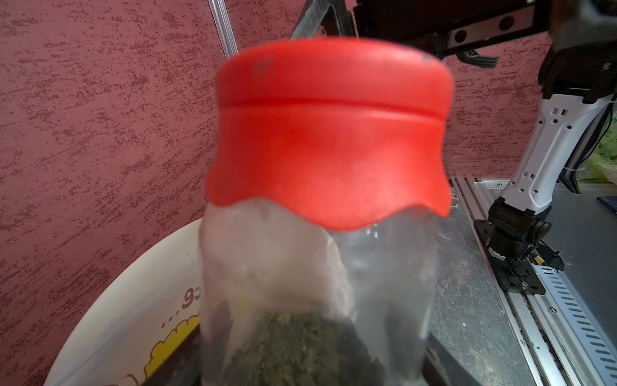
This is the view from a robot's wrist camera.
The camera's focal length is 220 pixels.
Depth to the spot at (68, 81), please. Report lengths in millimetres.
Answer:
That's 359mm.
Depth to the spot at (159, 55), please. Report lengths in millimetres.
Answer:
That's 509mm.
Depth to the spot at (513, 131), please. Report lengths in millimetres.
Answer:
That's 647mm.
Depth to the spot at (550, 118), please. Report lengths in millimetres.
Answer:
That's 333mm.
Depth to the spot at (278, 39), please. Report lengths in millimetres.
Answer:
That's 692mm.
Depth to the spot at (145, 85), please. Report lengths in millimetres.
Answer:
That's 479mm.
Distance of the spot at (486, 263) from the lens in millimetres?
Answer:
503mm from the camera.
